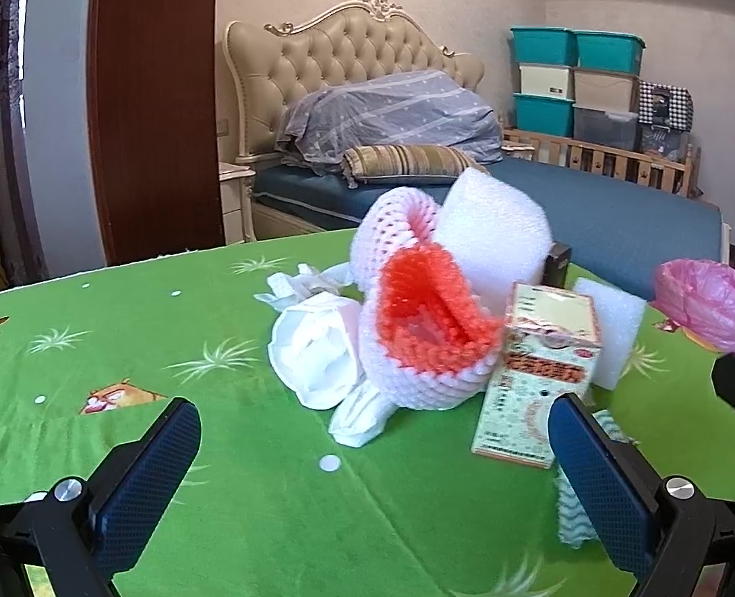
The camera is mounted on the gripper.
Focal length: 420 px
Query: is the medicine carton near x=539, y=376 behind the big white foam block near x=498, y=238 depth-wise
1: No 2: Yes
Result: 1
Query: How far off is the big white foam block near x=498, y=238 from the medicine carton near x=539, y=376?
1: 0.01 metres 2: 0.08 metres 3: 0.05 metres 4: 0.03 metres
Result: 2
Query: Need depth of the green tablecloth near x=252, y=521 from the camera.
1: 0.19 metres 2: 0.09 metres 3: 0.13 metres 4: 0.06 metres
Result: 1
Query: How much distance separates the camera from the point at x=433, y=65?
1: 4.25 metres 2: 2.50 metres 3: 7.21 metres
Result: 2
